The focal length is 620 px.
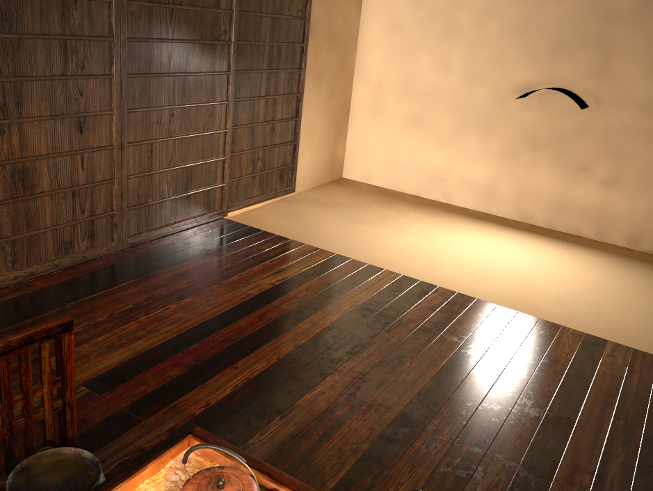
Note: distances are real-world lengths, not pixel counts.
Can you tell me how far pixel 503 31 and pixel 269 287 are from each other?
295 centimetres

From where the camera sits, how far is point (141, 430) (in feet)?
7.12

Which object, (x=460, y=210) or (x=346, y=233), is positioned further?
(x=460, y=210)

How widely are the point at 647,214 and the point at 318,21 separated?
293cm

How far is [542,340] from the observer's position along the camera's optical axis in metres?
3.12

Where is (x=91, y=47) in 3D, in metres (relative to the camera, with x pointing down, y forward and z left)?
(-1.01, 3.12, 1.20)

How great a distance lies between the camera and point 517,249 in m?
4.50

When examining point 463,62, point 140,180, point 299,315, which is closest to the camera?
point 299,315

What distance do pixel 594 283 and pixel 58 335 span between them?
11.1 ft

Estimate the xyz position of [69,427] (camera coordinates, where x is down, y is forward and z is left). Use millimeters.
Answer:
(575, 1955, 810)

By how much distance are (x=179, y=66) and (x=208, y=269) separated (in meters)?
1.24

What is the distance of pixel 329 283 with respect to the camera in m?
3.52

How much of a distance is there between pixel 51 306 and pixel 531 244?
3.34 metres

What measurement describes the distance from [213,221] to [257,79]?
42.3 inches

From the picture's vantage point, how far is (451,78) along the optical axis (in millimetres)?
5148

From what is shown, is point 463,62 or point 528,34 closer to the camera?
point 528,34

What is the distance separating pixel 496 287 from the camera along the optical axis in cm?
384

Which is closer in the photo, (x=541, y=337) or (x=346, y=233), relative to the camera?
(x=541, y=337)

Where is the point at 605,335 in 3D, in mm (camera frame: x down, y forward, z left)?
(486, 3371, -1513)

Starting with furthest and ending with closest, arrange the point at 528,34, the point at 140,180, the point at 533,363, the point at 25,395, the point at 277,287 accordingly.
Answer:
the point at 528,34 → the point at 140,180 → the point at 277,287 → the point at 533,363 → the point at 25,395

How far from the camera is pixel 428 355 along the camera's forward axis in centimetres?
287

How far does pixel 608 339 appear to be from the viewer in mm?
3329

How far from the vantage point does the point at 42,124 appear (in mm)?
3007
